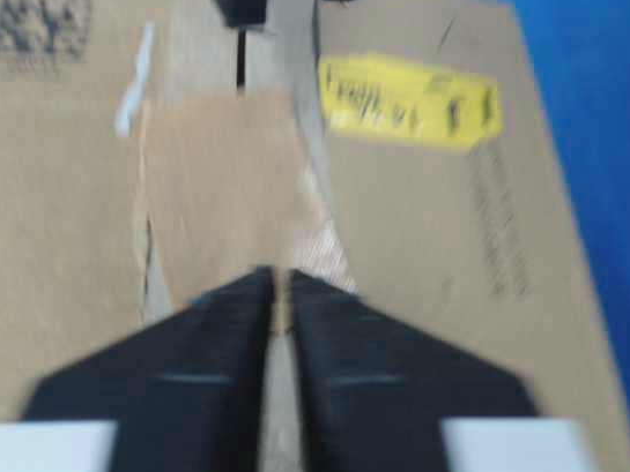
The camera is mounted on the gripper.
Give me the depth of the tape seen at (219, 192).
Estimated at 213 mm.
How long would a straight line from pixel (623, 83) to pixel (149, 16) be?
The distance is about 299 mm.
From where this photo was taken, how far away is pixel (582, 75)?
It's about 436 mm away.
